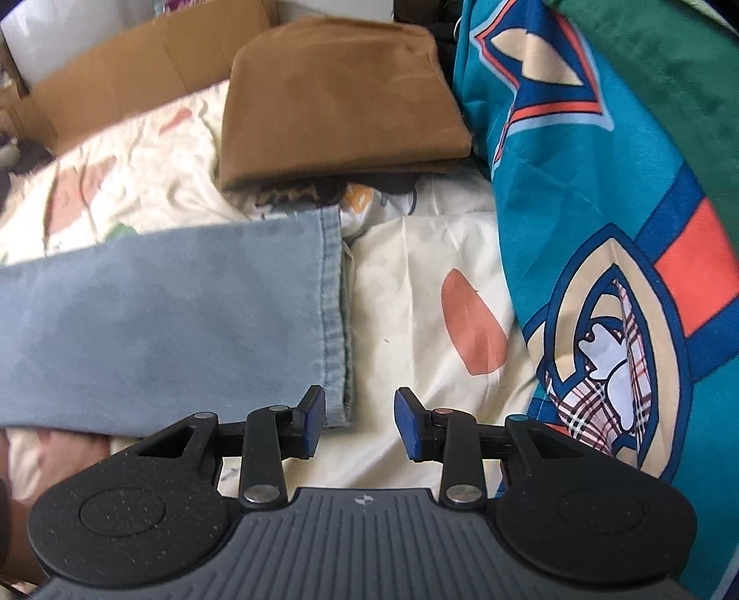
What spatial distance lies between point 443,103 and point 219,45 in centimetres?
45.4

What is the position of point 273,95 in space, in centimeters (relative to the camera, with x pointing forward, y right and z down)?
(32.5, -10.0, -24.8)

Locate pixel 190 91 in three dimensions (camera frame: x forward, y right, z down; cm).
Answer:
(54.0, -35.6, -46.5)

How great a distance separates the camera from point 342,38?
0.353m

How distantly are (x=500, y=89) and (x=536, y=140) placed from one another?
0.387 ft

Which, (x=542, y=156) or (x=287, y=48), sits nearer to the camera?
(x=542, y=156)

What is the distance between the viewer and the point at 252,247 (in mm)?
333

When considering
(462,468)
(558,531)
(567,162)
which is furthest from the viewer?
(567,162)

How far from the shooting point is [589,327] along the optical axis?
22.8cm

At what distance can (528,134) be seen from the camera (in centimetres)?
20.1

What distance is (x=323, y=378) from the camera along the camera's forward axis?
26.9 centimetres

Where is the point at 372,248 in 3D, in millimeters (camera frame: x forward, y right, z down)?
(330, 9, -66)

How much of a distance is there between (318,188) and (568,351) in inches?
11.18

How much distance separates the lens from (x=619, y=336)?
0.211m

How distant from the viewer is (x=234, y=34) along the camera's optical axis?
426 millimetres

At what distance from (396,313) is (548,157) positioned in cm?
17.9

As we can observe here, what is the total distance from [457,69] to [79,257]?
544mm

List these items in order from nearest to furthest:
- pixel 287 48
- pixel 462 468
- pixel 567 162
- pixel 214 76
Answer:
pixel 462 468 < pixel 567 162 < pixel 287 48 < pixel 214 76

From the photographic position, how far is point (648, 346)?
13.7 centimetres

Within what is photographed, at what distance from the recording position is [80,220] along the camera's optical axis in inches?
15.99

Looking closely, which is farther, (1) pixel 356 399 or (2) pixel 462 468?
(1) pixel 356 399

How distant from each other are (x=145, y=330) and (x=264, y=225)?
0.164m

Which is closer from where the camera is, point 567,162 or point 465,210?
point 567,162
